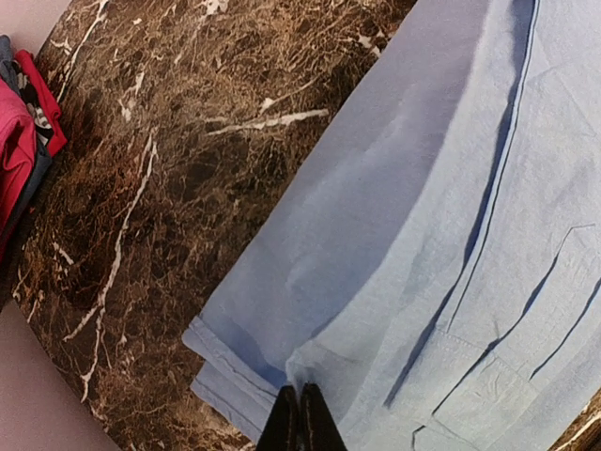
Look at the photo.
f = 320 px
**Question:** Say the depth of point 409,116. Use a full sentence.
**Answer:** The camera sees point 409,116 at a depth of 16.5 cm.

**Question:** Say the depth of point 84,336. Use a full sentence.
**Answer:** The camera sees point 84,336 at a depth of 25.2 cm.

**Question:** Say the depth of point 402,194. Use a full sentence.
**Answer:** The camera sees point 402,194 at a depth of 16.7 cm.

